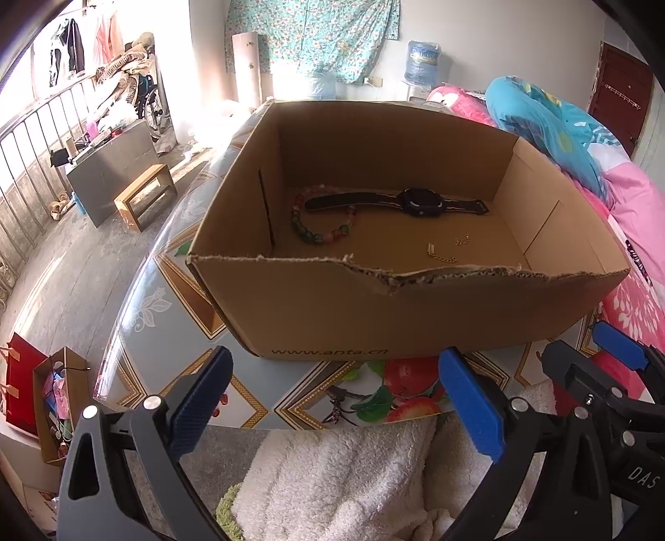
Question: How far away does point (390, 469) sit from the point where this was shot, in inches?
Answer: 6.0

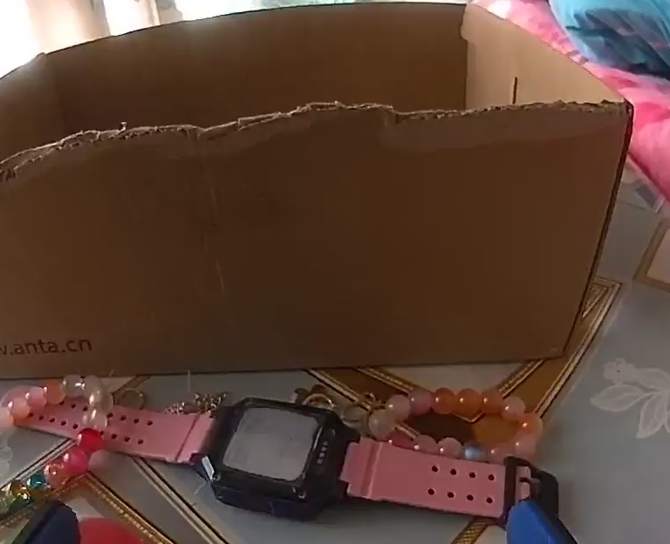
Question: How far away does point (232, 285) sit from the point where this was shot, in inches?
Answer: 7.0

